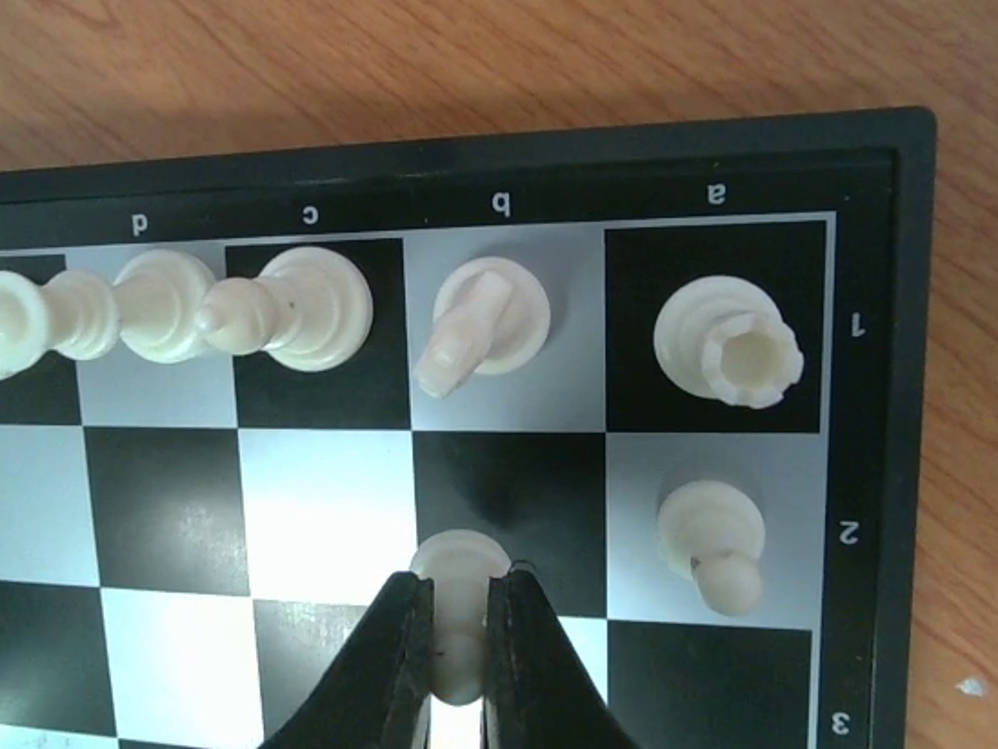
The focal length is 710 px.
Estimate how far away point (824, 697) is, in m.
0.111
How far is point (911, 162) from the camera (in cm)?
9.9
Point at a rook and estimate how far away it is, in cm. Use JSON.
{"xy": [726, 346], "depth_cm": 8.1}
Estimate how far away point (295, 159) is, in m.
0.117
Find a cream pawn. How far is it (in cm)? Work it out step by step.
Position in the image: (460, 564)
Endpoints: (432, 691), (468, 530)
Apparent size = sqrt((468 - 432)^2 + (691 - 530)^2) = 165 px
Physical size: about 2.2 cm
Depth = focal length * physical size / apparent size = 710 * 2.2 / 165 = 9.5 cm
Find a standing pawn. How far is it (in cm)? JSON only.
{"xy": [708, 533], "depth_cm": 10.0}
